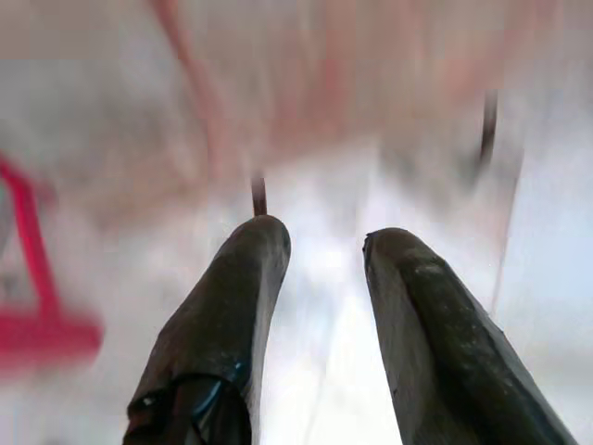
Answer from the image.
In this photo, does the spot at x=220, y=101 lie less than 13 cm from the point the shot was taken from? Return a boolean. false
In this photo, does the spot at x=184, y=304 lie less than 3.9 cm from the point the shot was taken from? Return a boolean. false
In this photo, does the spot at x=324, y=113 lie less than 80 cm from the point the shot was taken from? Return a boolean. true
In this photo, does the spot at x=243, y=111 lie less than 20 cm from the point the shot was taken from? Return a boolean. false
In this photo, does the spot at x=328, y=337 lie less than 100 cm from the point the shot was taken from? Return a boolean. true
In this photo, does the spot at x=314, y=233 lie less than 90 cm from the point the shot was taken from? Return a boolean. true
